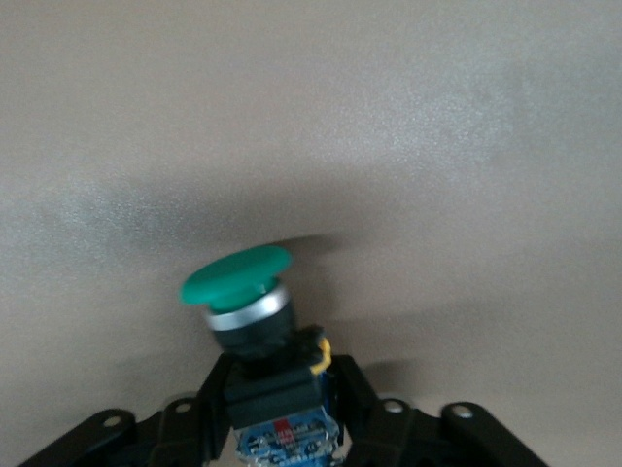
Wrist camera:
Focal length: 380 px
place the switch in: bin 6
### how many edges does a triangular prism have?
a triangular prism has nine edges.

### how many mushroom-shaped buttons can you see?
there's just one.

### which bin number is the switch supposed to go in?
bin 6

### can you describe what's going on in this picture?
a push button switch with a wide round top is held between two black gripper fingers at the bottom of the view. behind it is a plain greyish-beige surface with soft shadows and a bit of shine. the shot is slightly blurry.

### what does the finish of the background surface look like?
it's plain and slightly grainy, with a faint sheen in places.

